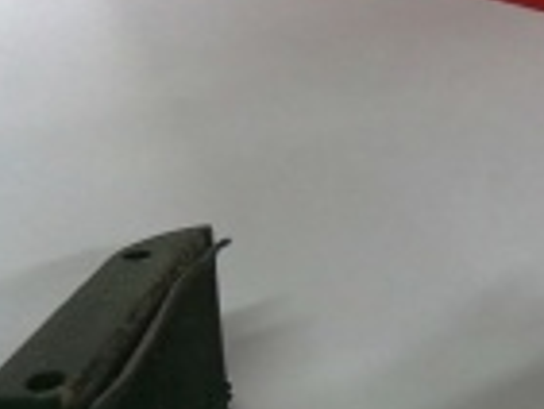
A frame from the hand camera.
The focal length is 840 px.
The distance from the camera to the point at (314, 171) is 13 centimeters.
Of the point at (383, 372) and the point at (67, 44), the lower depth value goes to the point at (383, 372).
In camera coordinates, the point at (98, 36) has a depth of 14 centimeters.
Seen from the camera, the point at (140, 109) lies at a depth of 13 centimeters.
